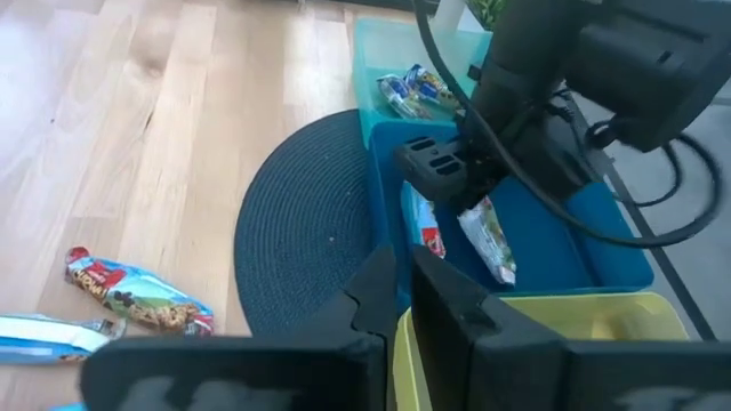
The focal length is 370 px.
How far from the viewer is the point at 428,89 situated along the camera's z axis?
50.6 centimetres

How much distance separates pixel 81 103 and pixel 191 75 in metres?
0.122

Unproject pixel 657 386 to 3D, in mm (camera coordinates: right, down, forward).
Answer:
(27, 17, 34)

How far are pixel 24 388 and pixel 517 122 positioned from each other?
40.6 cm

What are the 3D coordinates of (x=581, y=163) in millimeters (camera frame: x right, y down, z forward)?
(157, -29, 265)

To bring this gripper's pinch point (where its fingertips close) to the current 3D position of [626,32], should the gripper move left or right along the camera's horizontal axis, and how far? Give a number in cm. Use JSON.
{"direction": "right", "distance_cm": 13.6}

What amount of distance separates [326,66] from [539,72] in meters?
0.347

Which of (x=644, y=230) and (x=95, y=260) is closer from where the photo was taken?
(x=95, y=260)

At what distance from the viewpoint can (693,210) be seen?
1.957 m

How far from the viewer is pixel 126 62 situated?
0.451 metres

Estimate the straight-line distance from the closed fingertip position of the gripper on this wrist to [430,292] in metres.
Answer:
0.027

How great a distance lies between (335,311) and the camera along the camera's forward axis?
0.217 ft

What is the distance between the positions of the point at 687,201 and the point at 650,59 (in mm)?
2412

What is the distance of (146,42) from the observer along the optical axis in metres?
0.477

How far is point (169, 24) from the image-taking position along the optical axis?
50.6 cm

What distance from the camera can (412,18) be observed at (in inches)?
25.18

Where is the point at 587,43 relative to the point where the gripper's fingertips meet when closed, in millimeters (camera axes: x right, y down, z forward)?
(120, -112, 104)

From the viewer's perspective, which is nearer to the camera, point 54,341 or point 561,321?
point 54,341

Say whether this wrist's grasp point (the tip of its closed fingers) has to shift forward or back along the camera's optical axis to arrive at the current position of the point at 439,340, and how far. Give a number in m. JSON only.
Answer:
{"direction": "back", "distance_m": 0.031}

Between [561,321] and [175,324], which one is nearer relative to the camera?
[175,324]

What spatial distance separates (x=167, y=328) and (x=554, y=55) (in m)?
0.342

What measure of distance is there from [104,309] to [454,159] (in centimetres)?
30.8

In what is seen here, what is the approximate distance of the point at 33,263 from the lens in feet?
1.005

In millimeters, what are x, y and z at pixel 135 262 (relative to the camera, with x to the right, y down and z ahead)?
(-204, 52, 325)

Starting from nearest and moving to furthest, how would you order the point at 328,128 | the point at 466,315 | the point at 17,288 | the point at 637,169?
the point at 466,315, the point at 17,288, the point at 328,128, the point at 637,169

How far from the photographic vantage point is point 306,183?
0.407 metres

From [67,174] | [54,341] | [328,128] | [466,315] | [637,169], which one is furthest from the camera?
[637,169]
